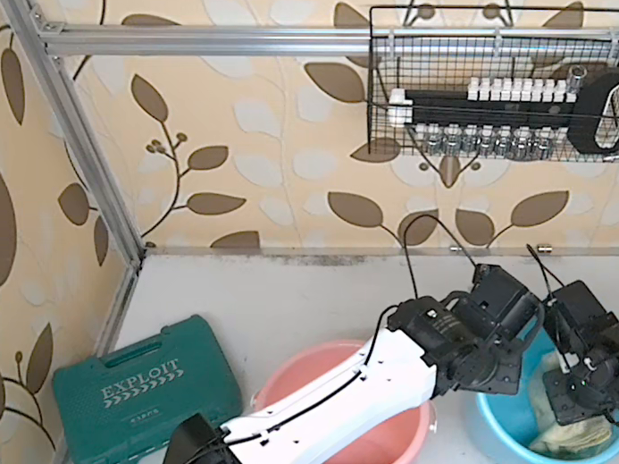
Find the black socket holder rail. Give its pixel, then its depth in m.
(527, 117), 0.871 m
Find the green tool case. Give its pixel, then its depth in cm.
(119, 408), 96.2 cm
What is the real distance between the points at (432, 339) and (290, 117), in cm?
61.5
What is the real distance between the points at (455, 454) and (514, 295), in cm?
41.3
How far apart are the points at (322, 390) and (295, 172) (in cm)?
68.7
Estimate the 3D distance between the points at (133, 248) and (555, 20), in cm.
83.8
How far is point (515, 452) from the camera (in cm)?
77.8
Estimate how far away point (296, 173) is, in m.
1.13
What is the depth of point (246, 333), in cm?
110.5
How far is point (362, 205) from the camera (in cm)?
118.3
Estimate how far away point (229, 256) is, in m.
1.23
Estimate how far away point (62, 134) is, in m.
1.03
